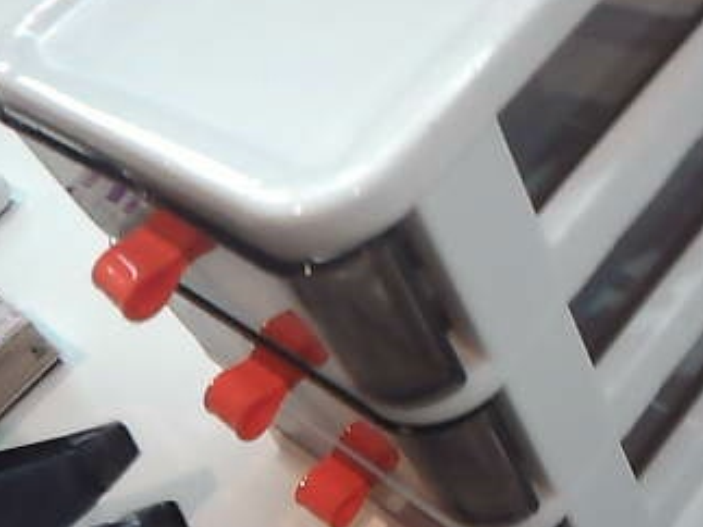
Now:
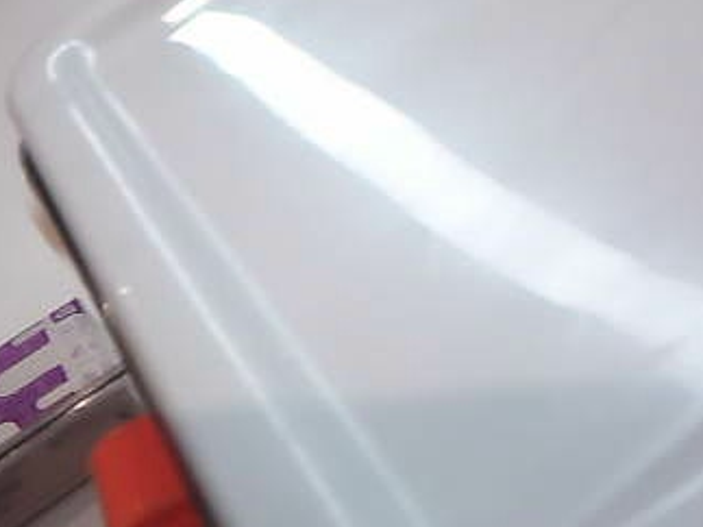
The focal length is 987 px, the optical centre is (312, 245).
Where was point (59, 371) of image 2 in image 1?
out of view
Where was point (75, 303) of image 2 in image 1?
out of view
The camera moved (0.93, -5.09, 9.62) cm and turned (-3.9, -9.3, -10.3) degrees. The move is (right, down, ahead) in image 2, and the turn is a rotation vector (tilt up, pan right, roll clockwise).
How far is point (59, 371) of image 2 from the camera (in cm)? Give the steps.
Match in image 1: out of view, so can't triangulate
Estimated depth ≈ 29.4 cm
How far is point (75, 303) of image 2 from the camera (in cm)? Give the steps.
Match in image 1: out of view, so can't triangulate
Estimated depth ≈ 31.9 cm
